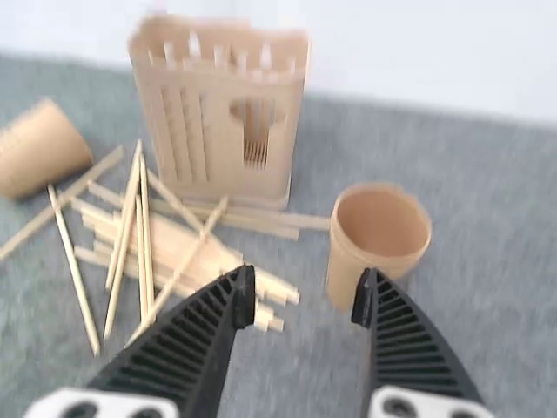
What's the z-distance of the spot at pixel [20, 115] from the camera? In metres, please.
About 0.483 m.
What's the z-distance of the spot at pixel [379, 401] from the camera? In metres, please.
About 0.073 m.
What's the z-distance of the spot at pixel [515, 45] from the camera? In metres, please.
About 0.505 m.
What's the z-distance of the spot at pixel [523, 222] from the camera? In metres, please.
About 0.451 m.
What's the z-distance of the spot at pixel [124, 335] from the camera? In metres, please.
About 0.324 m.
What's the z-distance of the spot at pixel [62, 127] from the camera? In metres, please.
About 0.386 m.
